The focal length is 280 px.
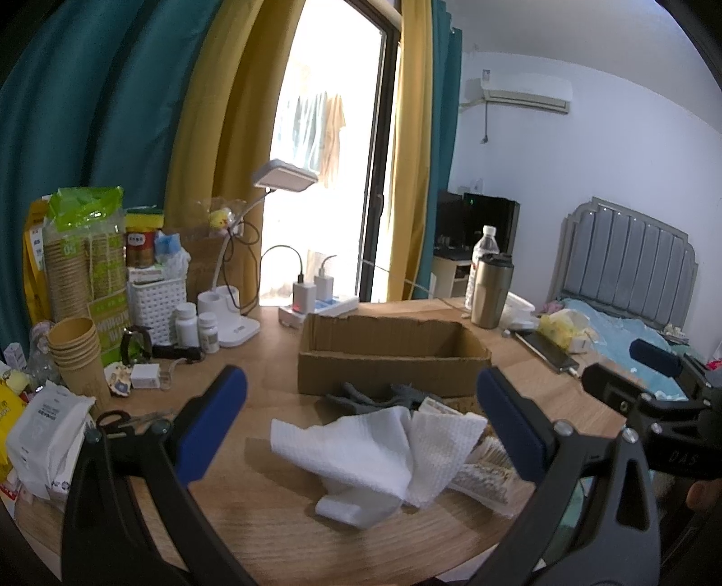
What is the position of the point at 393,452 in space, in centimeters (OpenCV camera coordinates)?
(3.3, 15.7, 23.6)

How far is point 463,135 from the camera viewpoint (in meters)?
2.046

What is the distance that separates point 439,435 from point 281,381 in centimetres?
23.0

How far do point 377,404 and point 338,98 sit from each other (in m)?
1.909

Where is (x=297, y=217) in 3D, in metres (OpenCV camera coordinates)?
(-0.420, -0.506, 1.823)

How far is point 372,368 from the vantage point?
32.0 centimetres

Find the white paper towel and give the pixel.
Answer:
(361, 446)

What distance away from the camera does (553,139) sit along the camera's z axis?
1608 mm

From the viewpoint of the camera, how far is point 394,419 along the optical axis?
253 mm

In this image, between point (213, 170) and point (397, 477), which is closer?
point (397, 477)

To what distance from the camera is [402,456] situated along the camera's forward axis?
9.15 inches

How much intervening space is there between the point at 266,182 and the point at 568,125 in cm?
253.0

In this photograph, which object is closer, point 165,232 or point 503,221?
point 165,232

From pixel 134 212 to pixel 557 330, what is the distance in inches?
32.78

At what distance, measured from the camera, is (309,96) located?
1519 mm

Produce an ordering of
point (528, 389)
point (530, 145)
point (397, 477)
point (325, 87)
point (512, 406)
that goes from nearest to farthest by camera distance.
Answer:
point (512, 406) → point (397, 477) → point (528, 389) → point (325, 87) → point (530, 145)

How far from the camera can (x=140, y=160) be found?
43.6cm

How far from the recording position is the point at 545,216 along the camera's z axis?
182.0 cm
